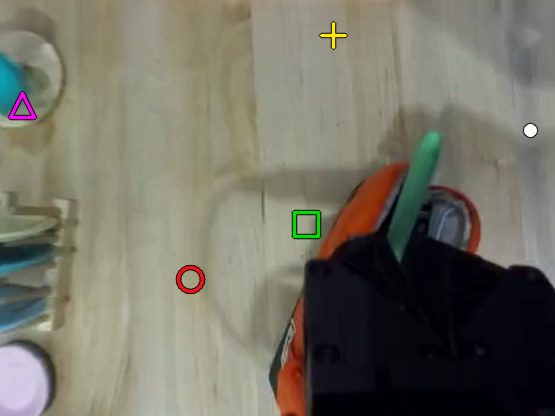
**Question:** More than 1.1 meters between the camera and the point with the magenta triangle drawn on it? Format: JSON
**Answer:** {"estimate": false}

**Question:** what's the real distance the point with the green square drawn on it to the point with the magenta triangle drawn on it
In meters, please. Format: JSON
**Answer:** {"estimate_m": 0.310}

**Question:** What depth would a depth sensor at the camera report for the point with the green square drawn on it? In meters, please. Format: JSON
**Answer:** {"estimate_m": 0.386}

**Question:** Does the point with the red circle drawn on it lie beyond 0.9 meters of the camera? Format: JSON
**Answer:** {"estimate": false}

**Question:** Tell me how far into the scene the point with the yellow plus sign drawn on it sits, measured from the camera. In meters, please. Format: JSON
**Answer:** {"estimate_m": 0.393}

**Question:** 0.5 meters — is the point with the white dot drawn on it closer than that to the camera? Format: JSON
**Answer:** {"estimate": true}

